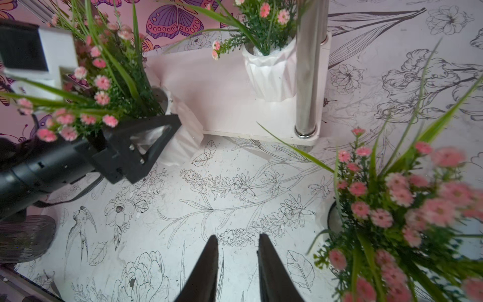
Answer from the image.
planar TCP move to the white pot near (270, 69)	Right by 4.3 cm and up by 7.4 cm.
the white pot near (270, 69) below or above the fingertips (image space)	Above.
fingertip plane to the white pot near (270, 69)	18.3 cm.
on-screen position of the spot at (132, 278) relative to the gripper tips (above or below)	Below.
